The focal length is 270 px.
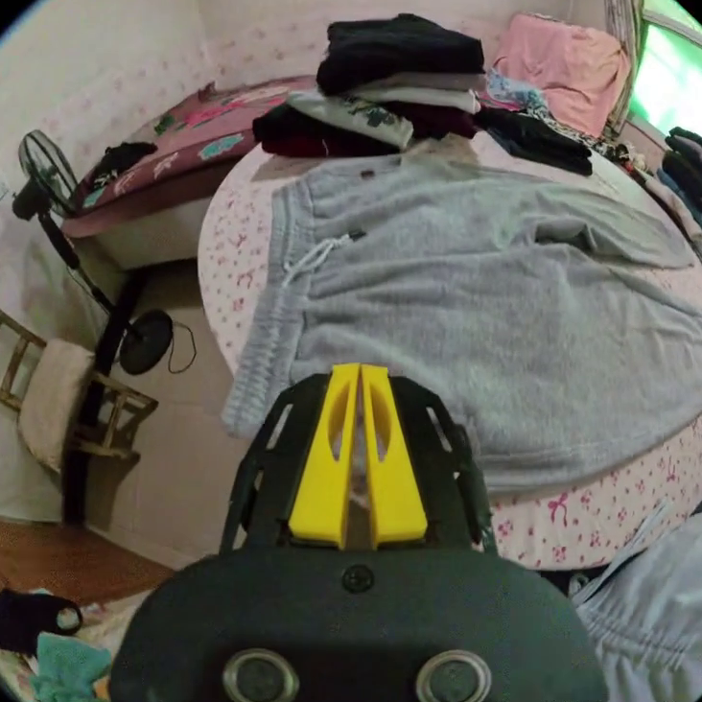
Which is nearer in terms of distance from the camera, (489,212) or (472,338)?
(472,338)

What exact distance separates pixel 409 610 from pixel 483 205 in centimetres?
52.2

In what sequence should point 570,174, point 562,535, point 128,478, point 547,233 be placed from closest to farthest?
point 562,535, point 547,233, point 570,174, point 128,478

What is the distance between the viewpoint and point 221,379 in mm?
1299

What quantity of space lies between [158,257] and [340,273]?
1692 mm

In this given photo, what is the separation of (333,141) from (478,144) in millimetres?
415

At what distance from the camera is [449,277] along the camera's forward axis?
12.21 inches

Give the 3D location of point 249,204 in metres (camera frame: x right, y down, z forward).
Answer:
(-0.201, -0.290, 0.474)

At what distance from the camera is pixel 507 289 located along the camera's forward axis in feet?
1.007

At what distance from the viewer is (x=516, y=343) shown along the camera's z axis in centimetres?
27.9

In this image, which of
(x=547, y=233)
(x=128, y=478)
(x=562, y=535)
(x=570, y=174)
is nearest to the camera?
(x=562, y=535)

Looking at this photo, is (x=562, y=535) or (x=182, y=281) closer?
(x=562, y=535)

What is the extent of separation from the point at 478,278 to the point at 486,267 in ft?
0.084

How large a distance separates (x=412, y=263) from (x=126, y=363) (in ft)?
6.115

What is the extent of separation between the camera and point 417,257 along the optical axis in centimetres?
33.7

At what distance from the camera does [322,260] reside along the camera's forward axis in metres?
0.337

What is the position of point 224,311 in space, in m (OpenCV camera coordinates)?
(-0.175, -0.057, 0.352)

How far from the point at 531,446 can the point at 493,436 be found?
0.043 m

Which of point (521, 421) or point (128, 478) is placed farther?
point (128, 478)

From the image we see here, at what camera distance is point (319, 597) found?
39 millimetres

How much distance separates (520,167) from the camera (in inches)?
20.25

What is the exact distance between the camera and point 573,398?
0.241 meters

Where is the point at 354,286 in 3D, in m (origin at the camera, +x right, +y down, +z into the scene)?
(0.004, -0.076, 0.312)
